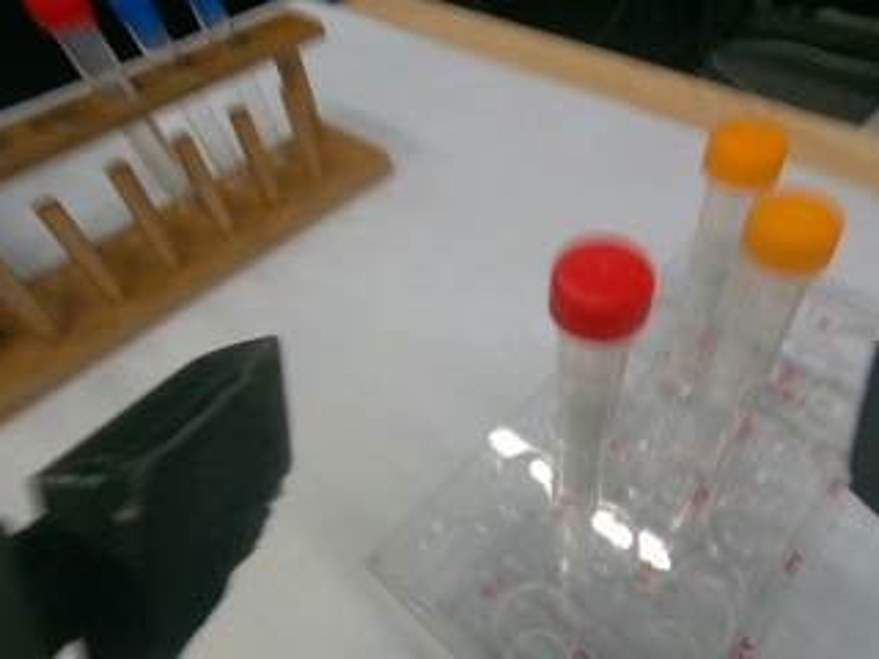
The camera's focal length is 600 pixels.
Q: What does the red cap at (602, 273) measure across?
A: Width-wise, the red cap at (602, 273) comes in at 0.8 inches.
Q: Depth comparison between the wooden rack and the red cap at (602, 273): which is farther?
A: Of the wooden rack and the red cap at (602, 273), the more distant from the viewpoint is the wooden rack.
